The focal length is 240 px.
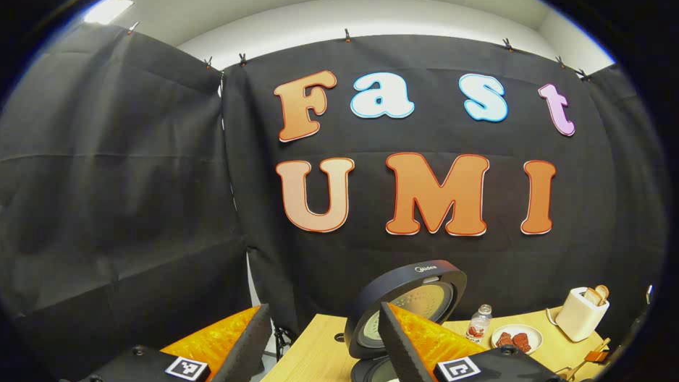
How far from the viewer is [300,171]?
3.005 ft

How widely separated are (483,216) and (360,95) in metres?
0.68

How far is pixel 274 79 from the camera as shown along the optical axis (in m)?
0.93

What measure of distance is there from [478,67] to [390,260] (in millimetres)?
963

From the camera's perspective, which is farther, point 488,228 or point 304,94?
point 304,94

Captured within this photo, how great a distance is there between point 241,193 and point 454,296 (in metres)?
0.95

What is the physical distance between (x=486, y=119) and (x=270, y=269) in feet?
3.92

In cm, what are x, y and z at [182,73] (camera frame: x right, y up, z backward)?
(-67.0, 62.7, -72.9)

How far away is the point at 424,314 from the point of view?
0.38 metres

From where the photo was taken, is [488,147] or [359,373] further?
[488,147]

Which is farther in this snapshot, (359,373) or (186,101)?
(186,101)

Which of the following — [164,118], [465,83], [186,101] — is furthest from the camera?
[186,101]

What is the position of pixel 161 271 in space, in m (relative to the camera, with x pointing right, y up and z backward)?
(-0.574, -0.280, -0.538)

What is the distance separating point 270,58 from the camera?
93.7 cm

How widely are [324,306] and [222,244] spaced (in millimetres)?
571

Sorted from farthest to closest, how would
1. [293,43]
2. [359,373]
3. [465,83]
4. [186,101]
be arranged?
[293,43] → [186,101] → [465,83] → [359,373]

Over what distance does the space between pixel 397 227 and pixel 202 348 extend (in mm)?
774

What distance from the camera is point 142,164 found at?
55.4 centimetres

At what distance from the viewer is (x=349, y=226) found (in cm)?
86.3

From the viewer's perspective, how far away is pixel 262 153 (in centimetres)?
100.2

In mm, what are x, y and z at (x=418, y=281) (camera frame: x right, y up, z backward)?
(119, -148, -304)

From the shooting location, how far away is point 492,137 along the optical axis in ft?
2.26

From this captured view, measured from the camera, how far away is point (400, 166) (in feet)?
2.56
